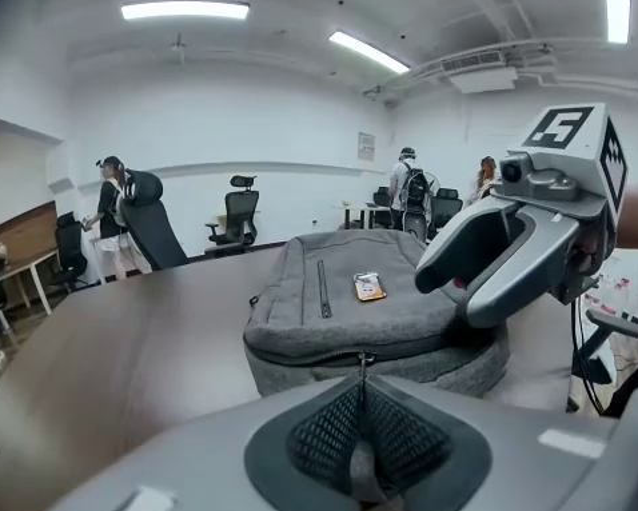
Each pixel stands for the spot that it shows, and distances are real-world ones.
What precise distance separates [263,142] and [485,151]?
345.0 cm

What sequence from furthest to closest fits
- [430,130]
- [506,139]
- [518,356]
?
[430,130] → [506,139] → [518,356]

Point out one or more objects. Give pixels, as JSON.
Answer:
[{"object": "zipper slider", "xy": [365, 366]}]

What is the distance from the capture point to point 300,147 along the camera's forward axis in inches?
130.78

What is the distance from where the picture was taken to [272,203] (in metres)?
3.421

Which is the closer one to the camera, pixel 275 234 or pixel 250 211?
pixel 250 211

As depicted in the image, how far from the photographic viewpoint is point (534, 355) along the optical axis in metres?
0.159

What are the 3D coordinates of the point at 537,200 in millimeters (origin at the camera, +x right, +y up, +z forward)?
(156, 47, 95)

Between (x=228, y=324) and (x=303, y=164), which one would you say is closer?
(x=228, y=324)

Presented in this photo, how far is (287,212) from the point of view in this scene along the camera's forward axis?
3.591m

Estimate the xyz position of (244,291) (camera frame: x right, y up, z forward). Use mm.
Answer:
(-152, -70, 404)

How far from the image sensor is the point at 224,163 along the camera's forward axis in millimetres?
2900

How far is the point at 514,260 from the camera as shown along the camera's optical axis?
0.273 ft

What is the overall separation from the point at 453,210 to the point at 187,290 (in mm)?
3268

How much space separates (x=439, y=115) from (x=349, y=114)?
66.12 inches

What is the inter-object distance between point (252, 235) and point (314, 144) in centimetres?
197.0

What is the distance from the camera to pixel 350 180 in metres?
3.961

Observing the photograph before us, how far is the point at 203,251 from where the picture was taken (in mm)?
3098
